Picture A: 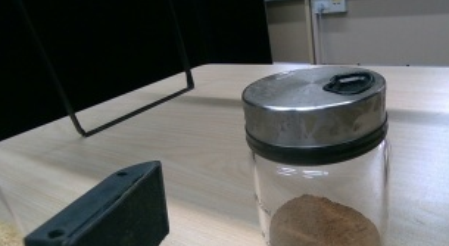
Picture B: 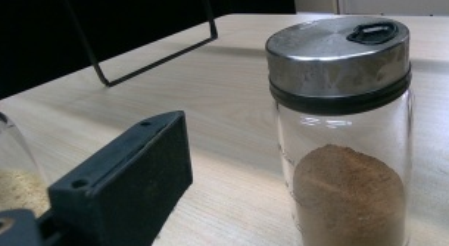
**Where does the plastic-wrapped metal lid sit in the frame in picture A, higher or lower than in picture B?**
Lower

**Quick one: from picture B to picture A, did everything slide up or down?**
Down

